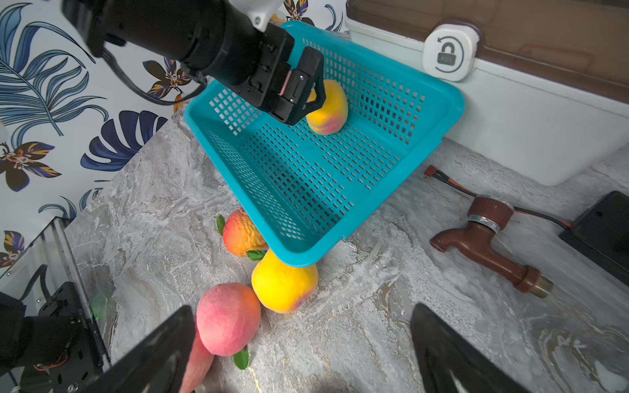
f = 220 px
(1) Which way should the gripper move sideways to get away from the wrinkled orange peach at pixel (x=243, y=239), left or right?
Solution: right
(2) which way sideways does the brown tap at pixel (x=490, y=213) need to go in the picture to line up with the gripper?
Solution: left
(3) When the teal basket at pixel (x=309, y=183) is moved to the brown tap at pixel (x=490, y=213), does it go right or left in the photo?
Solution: right
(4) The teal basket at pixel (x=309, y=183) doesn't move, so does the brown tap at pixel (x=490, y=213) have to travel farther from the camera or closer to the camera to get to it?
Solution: farther
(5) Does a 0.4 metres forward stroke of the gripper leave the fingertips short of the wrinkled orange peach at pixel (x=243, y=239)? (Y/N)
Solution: N
